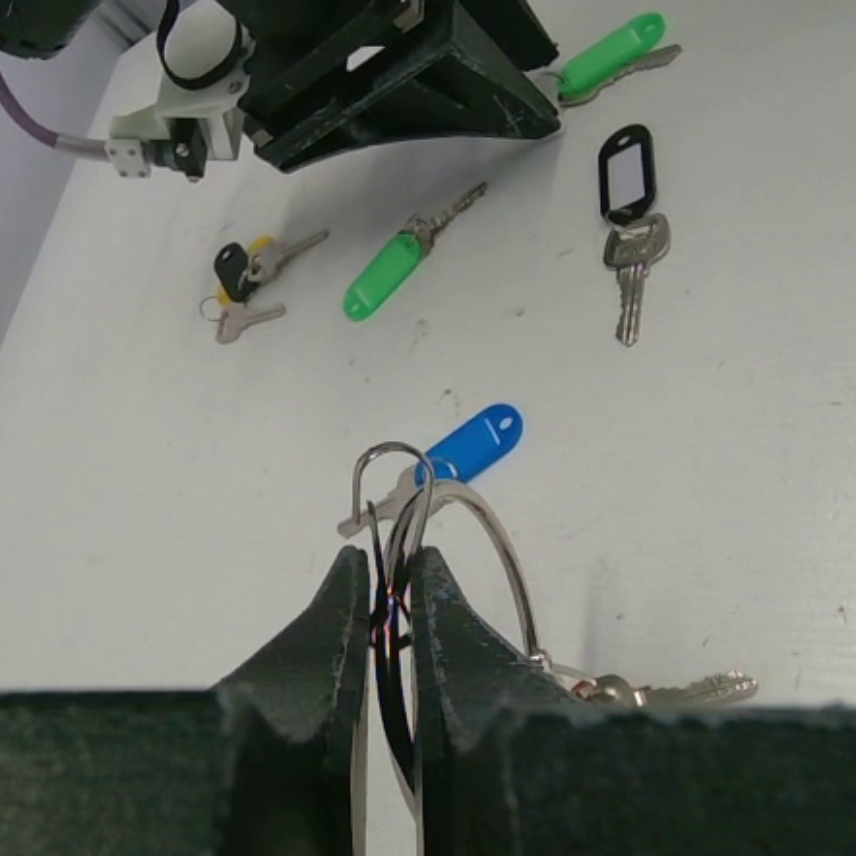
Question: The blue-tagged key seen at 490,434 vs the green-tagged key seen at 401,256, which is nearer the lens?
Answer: blue-tagged key

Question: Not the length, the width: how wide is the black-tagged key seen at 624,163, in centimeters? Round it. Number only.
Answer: 2

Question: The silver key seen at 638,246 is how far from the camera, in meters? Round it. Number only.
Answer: 0.28

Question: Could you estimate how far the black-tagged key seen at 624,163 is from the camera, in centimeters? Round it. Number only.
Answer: 30

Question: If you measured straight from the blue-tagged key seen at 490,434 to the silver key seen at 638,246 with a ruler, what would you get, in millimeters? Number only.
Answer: 88

